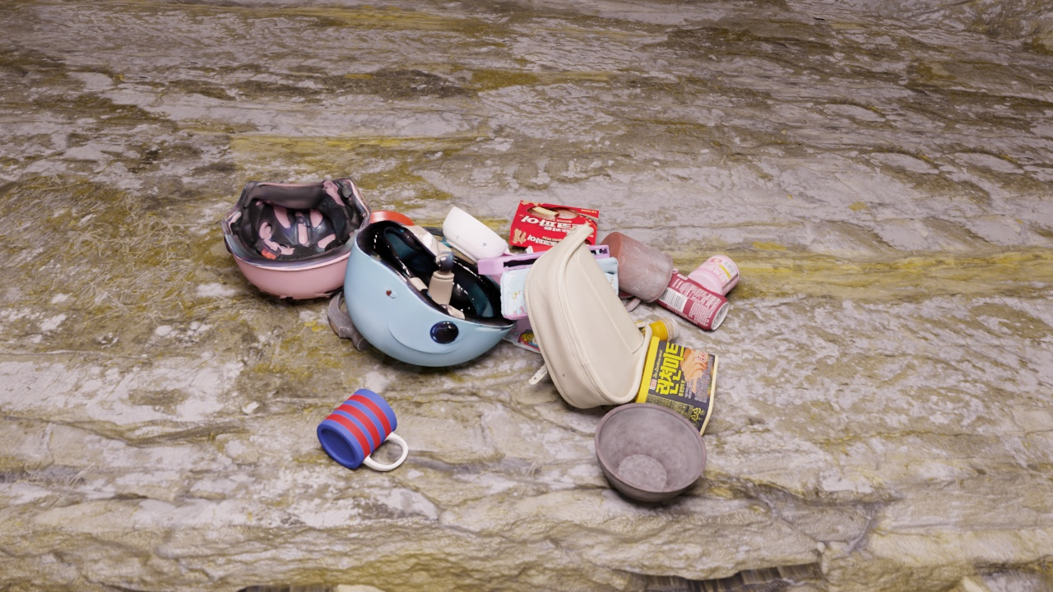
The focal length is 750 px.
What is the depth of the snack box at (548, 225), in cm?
139.9
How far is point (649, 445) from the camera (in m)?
0.964
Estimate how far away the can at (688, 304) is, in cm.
125.9
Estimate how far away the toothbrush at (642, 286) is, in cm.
132.6
